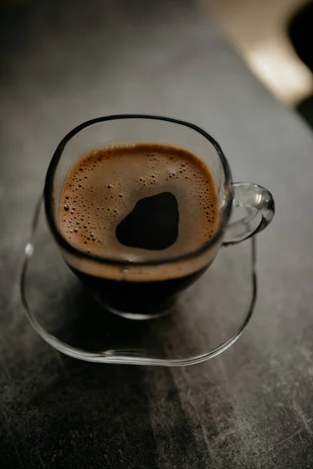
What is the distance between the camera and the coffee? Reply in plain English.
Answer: 29.0 centimetres, roughly.
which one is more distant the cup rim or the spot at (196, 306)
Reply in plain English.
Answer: The farther one is the spot at (196, 306).
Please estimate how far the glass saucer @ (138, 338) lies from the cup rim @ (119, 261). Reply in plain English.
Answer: It comes to 6.0 centimetres.
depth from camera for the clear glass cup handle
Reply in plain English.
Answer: About 31.1 centimetres from the camera.
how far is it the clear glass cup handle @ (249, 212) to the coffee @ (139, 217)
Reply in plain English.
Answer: 5.0 centimetres or so.
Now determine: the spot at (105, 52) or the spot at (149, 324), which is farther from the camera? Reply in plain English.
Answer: The spot at (105, 52) is the more distant one.
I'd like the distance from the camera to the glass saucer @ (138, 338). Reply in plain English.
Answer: 30.7 centimetres or so.
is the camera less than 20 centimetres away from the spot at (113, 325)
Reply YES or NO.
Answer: NO
